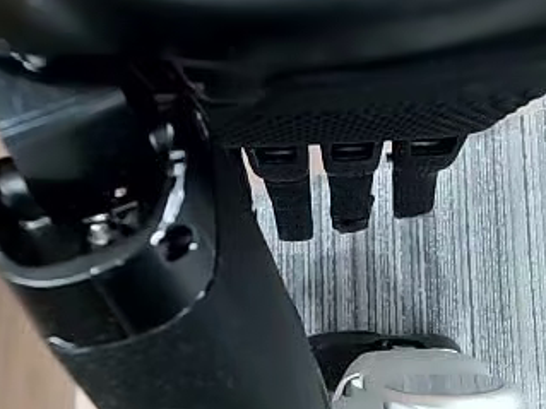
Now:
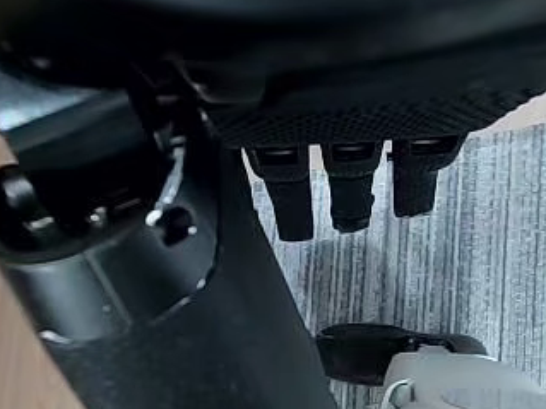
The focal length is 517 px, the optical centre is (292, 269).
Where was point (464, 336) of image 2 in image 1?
[436, 335]
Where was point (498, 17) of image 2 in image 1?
on the gripper
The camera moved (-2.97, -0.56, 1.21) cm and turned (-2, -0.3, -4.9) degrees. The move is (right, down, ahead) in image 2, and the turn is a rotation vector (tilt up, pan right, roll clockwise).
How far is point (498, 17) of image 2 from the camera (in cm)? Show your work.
Match in image 1: it moves with the camera, so can't triangulate
Estimated depth ≈ 5.1 cm
